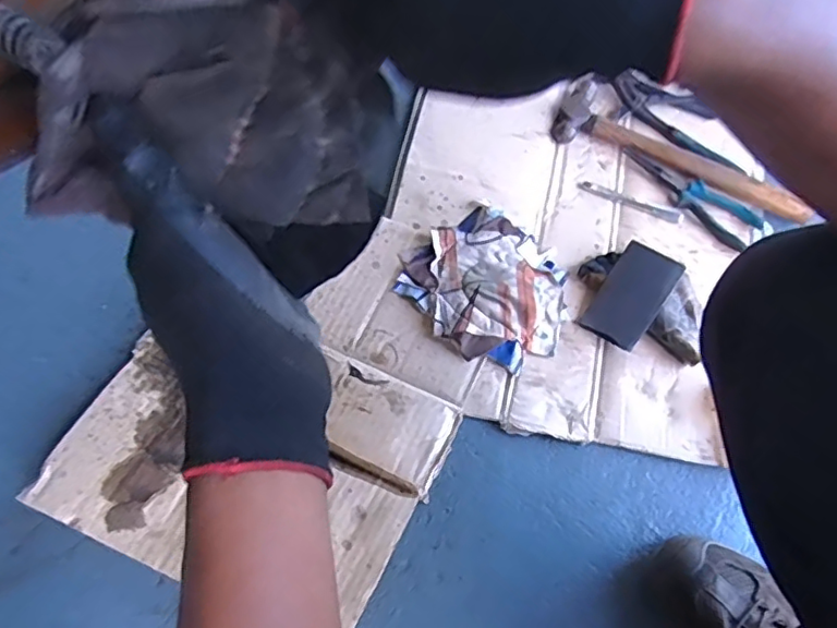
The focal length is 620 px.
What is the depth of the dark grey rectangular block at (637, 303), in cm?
70.2
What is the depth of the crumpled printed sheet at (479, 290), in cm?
68.9
